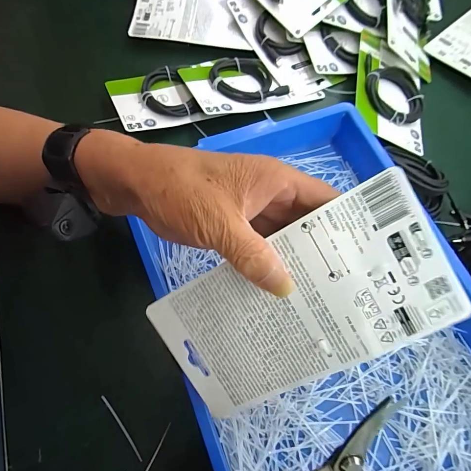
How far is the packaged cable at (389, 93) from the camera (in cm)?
38.0
